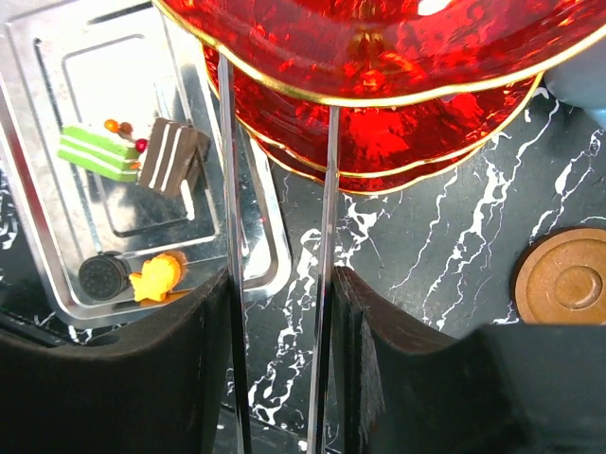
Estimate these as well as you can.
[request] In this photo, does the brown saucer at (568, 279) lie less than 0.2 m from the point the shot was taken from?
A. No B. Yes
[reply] A
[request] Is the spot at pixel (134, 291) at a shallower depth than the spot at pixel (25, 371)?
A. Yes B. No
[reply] B
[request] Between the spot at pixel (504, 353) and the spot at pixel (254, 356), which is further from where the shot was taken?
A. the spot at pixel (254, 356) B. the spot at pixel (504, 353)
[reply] A
